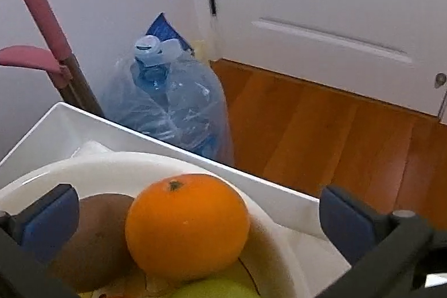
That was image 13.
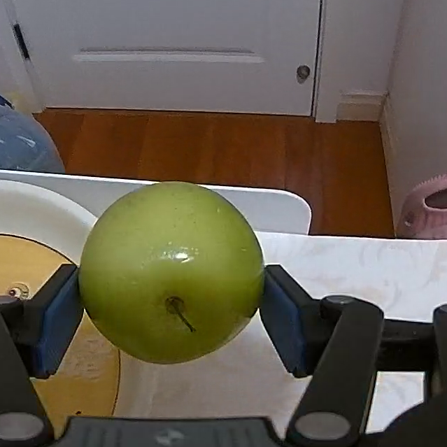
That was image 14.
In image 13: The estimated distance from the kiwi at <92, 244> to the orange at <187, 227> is 5.5 centimetres.
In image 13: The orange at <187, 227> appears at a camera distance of 17.5 centimetres.
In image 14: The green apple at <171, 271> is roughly 4.6 centimetres across.
